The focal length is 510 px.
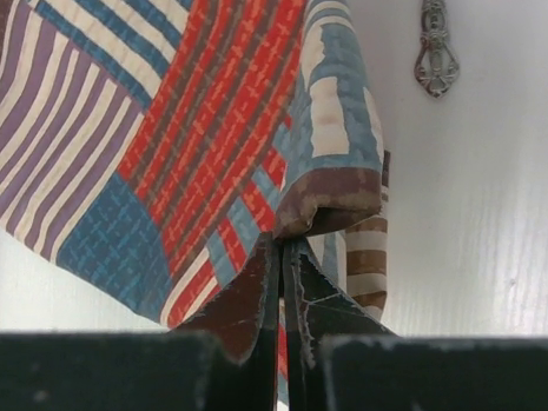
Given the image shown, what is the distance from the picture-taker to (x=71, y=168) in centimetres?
37.3

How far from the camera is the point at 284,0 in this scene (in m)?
0.234

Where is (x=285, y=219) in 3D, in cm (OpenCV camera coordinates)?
(0.3, 0.4, 13.6)

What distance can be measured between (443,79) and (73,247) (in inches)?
10.96

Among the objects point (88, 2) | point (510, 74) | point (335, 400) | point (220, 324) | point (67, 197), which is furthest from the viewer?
point (67, 197)

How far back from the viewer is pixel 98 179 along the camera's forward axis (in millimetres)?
362

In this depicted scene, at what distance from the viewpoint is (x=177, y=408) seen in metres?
0.032

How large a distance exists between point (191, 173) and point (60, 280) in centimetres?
17.1

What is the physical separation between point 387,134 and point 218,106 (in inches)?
4.10

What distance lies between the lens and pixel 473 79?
289mm

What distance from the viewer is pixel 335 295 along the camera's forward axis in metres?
0.096

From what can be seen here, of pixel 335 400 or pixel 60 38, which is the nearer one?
pixel 335 400

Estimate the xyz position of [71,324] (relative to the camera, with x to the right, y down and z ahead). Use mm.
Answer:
(-156, 91, 400)

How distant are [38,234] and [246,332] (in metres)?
0.357

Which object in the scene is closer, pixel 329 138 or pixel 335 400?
pixel 335 400

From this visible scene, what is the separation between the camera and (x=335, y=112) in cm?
13.7

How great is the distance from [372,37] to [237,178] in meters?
0.126

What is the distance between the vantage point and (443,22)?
0.953 feet

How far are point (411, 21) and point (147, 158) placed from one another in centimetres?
18.7

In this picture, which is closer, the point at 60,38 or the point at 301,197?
the point at 301,197

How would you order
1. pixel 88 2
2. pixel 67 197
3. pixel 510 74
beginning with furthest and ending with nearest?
pixel 67 197
pixel 88 2
pixel 510 74

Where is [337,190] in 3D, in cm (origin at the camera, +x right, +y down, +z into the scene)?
(1.6, -0.4, 12.8)

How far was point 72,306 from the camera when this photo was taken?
398mm
